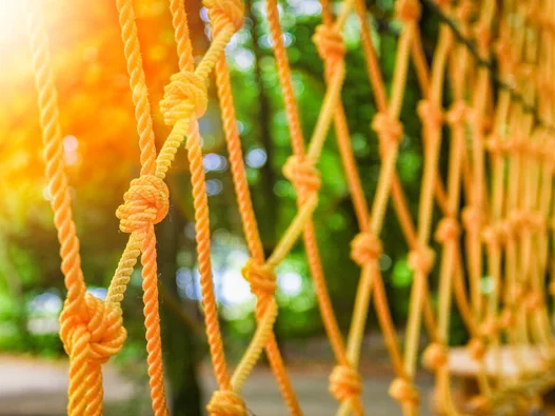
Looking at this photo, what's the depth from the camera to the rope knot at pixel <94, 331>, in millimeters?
789 mm
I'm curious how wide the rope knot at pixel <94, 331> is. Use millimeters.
48 mm
